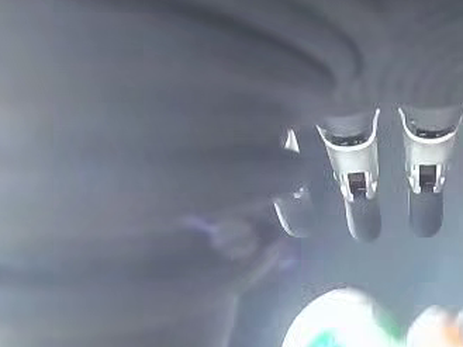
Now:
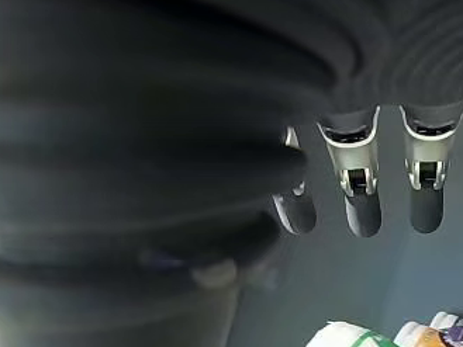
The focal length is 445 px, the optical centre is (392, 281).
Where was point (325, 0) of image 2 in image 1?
on the gripper
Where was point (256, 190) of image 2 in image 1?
on the gripper
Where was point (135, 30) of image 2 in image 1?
on the gripper
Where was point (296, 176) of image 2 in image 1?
on the gripper
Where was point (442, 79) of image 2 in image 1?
on the gripper
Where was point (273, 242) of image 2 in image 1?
on the gripper
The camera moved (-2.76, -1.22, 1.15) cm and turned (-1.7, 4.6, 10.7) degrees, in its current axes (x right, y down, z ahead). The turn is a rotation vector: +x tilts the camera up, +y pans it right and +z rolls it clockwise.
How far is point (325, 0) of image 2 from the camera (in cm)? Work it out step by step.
Match in image 1: it moves with the camera, so can't triangulate
Estimated depth ≈ 5.1 cm
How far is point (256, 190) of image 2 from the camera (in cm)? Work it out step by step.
Match in image 1: it moves with the camera, so can't triangulate
Estimated depth ≈ 5.8 cm
